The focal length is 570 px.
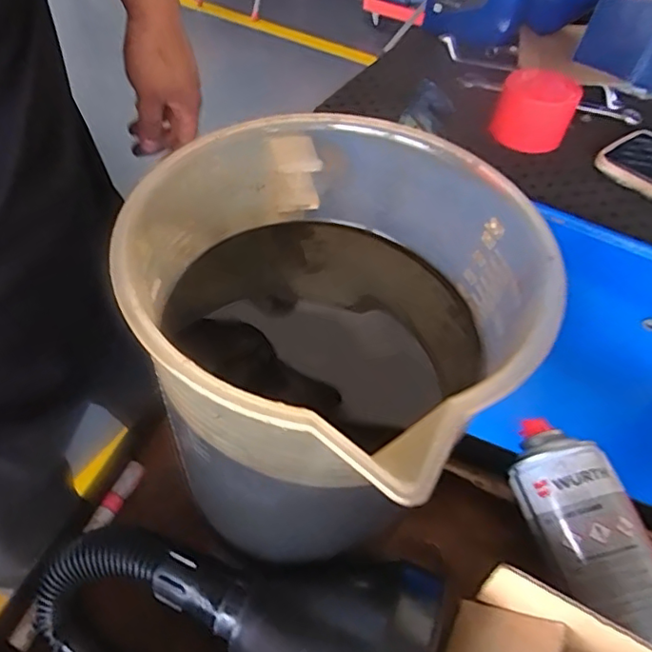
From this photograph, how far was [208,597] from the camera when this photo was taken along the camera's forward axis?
33.5 centimetres

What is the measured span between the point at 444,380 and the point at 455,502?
150 millimetres

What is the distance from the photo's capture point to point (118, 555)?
1.154 feet

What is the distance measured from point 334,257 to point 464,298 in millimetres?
92

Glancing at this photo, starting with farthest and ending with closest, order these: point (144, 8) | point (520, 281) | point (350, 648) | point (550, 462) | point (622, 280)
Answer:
point (622, 280) > point (144, 8) > point (550, 462) > point (350, 648) > point (520, 281)

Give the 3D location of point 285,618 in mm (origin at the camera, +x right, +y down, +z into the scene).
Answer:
(-25, 165, 326)

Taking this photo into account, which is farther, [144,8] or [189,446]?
[144,8]

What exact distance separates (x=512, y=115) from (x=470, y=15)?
21.4 cm

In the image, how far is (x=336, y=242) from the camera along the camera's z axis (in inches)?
14.62

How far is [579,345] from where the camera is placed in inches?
22.73

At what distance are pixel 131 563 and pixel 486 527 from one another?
265 mm

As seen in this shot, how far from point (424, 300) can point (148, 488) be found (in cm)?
25.4

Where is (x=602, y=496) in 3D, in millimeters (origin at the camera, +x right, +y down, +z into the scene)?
(171, 106, 381)

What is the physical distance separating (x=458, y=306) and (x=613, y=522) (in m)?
0.170

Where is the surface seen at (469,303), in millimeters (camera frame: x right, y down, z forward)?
(78, -13, 325)

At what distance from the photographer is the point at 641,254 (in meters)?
0.462

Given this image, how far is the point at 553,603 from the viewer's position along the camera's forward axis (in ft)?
0.948

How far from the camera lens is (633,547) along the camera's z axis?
37.2 cm

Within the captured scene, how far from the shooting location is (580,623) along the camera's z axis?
0.940ft

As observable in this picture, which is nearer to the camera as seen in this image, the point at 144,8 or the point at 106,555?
the point at 106,555

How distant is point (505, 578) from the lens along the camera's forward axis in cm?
29.6

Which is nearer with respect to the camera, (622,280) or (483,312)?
(483,312)

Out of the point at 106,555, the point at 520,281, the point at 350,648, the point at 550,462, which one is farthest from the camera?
the point at 550,462
